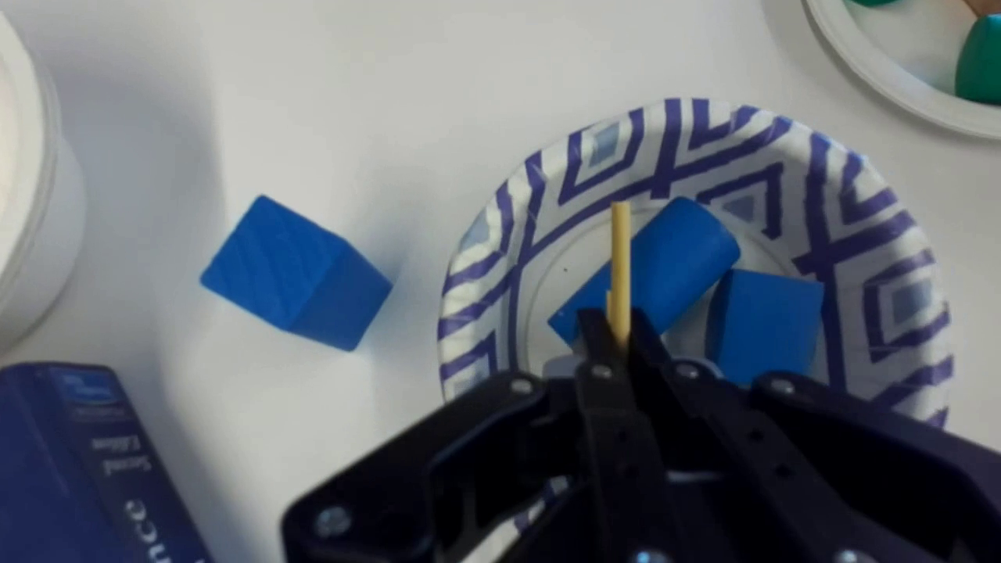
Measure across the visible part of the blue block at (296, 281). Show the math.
Real size ≈ 2.8 cm
Edges: (273, 324), (325, 229)
Size in the image = √((325 - 273)² + (324 - 229)²) = 108 px
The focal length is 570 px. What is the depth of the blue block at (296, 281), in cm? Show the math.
Distance from the camera = focal length × real size / size in the image = 570 × 2.8 / 108 = 14.8 cm
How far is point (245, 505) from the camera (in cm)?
19.3
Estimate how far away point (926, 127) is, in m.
0.223
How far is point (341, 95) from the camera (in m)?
0.224
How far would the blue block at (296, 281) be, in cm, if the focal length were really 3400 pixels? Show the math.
Distance from the camera = focal length × real size / size in the image = 3400 × 2.8 / 108 = 88.1 cm
